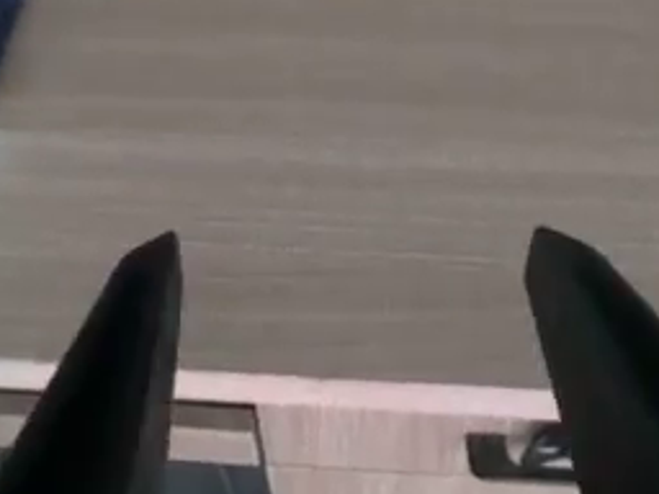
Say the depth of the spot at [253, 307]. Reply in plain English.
From the lens, the spot at [253, 307] is about 0.385m away.
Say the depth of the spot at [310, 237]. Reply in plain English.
From the lens, the spot at [310, 237] is about 0.409m away.
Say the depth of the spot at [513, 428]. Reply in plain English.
From the lens, the spot at [513, 428] is about 0.460m away.
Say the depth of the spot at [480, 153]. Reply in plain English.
From the lens, the spot at [480, 153] is about 0.442m away.
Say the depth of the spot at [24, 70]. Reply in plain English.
From the lens, the spot at [24, 70] is about 0.470m away.
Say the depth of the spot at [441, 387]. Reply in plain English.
From the lens, the spot at [441, 387] is about 0.368m away.
